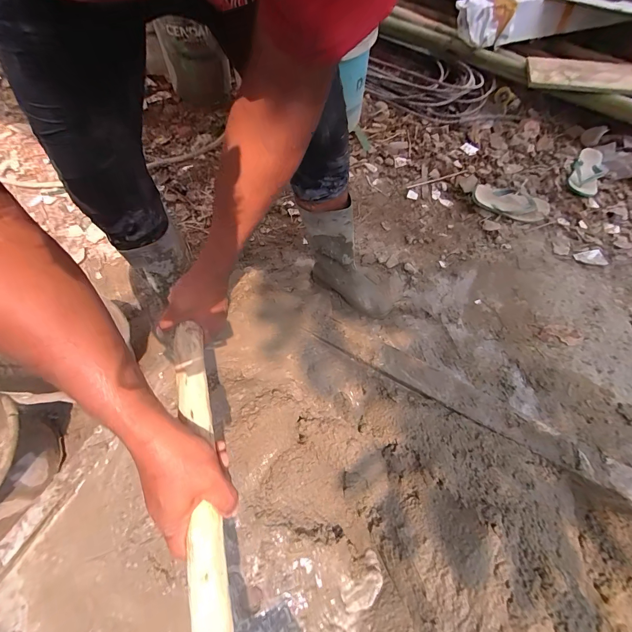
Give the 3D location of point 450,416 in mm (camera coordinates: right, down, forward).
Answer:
(310, 230, 760)

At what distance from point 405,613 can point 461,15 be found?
6.513ft

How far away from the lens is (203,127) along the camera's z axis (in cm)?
139.8

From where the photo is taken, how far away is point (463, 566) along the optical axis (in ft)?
2.01

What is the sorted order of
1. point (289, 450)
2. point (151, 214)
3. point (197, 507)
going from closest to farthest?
point (197, 507) < point (151, 214) < point (289, 450)

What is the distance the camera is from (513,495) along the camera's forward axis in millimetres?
682

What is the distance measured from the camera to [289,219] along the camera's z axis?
3.829ft

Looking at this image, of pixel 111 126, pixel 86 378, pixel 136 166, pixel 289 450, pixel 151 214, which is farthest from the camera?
pixel 289 450

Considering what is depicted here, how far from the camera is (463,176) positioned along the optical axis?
4.111ft

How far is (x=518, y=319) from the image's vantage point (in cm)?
101.2

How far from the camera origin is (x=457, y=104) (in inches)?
55.96

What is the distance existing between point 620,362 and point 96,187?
133.8cm

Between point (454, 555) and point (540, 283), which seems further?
point (540, 283)

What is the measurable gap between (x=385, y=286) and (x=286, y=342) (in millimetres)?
404

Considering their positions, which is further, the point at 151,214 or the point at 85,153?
the point at 151,214

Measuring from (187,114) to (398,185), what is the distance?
3.045 feet

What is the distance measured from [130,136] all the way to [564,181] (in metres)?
1.39

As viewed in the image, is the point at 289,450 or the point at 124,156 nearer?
the point at 124,156

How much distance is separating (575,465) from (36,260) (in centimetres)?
96.4

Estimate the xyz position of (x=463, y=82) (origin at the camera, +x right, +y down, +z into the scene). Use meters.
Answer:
(0.604, -0.957, 1.355)

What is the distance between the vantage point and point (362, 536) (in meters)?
0.74

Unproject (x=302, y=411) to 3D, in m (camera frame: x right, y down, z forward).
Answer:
(-0.031, 0.215, 0.743)

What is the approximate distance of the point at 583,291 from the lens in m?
1.06
